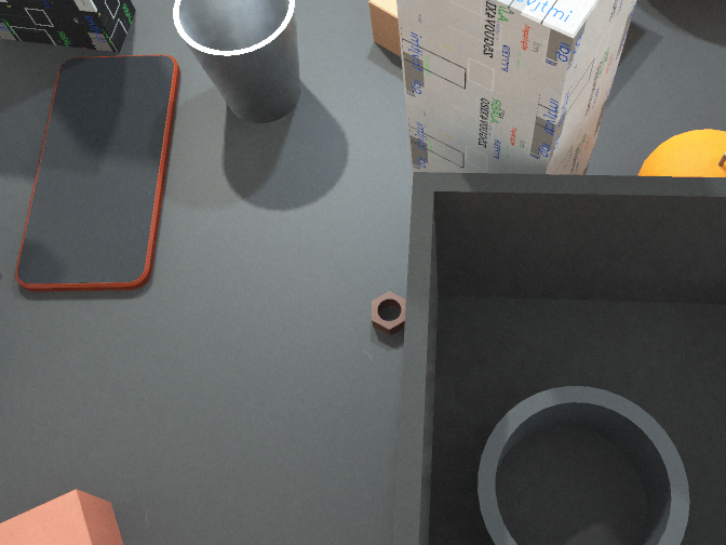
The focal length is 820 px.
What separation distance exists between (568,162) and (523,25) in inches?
4.89

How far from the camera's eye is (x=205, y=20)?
47.8 cm

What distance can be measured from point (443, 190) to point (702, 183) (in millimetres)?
107

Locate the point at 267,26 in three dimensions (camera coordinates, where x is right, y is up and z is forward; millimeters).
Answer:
(-57, 148, 496)

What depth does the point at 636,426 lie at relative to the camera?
364 millimetres

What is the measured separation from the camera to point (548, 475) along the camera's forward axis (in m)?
0.404

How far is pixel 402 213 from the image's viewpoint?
475 millimetres

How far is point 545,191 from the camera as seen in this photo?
337 millimetres

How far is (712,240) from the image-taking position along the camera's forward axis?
14.33 inches

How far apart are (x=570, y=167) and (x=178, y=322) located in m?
0.228

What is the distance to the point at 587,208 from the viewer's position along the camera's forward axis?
0.345 metres

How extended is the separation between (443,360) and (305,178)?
0.140m

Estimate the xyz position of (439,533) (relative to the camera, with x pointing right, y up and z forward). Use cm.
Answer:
(3.7, -12.7, 39.9)

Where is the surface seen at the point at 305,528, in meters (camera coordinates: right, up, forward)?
(-0.029, -0.127, 0.409)

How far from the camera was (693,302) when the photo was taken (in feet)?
1.414

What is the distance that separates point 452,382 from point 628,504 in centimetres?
10.5

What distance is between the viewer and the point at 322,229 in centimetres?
47.5
